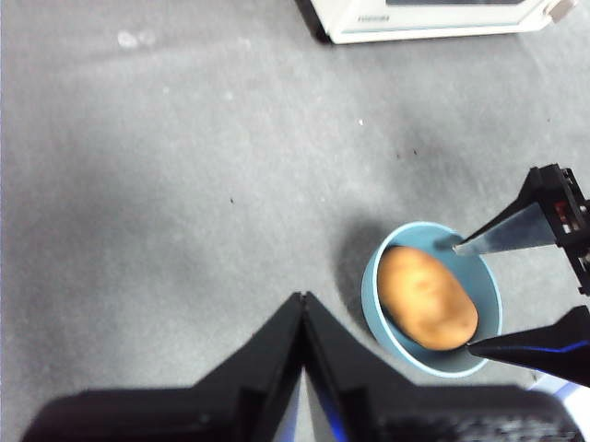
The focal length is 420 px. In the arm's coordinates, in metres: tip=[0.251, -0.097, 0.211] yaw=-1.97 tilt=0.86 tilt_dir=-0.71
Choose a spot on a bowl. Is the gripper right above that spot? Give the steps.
Bowl: at (433, 238)
Going straight down, the gripper lands at: (206, 382)
Offset right in the picture ~ 0.177 m
Offset up in the picture ~ 0.117 m
Picture right, in the arm's axes = (cos(yaw), sin(yaw)) = (cos(-1.97), sin(-1.97)) = (-0.389, -0.921)
Picture up, in the arm's axes = (-sin(yaw), cos(yaw)) = (0.921, -0.389)
Move = offset right * picture right + offset up * picture up = 0.177 * (-0.389, -0.921) + 0.117 * (0.921, -0.389) = (0.039, -0.209) m
Target = tip + move = (0.251, -0.097) + (0.039, -0.209) = (0.290, -0.306) m
Length of the move = sqrt(0.039**2 + (-0.209)**2) = 0.213 m
Lined up (within 0.02 m)? 0.213 >= 0.02, so no
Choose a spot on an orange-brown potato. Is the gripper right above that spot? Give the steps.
Orange-brown potato: at (425, 298)
Going straight down, the gripper lands at: (206, 382)
Offset right in the picture ~ 0.159 m
Offset up in the picture ~ 0.061 m
Picture right, in the arm's axes = (cos(yaw), sin(yaw)) = (cos(-1.97), sin(-1.97)) = (-0.389, -0.921)
Picture up, in the arm's axes = (-sin(yaw), cos(yaw)) = (0.921, -0.389)
Move = offset right * picture right + offset up * picture up = 0.159 * (-0.389, -0.921) + 0.061 * (0.921, -0.389) = (-0.006, -0.170) m
Target = tip + move = (0.251, -0.097) + (-0.006, -0.170) = (0.245, -0.267) m
Length of the move = sqrt((-0.006)**2 + (-0.170)**2) = 0.170 m
Lined up (within 0.02 m)? 0.170 >= 0.02, so no
